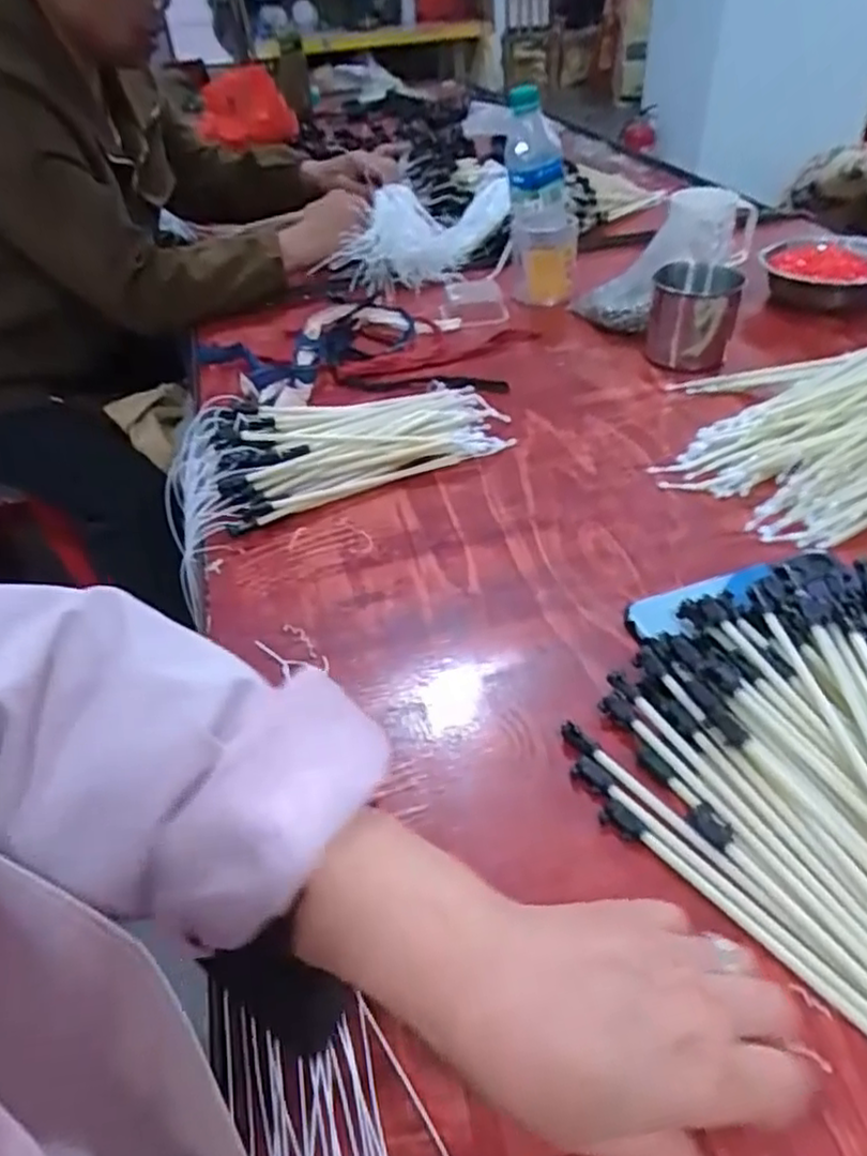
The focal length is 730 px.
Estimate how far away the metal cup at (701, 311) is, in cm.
78.3
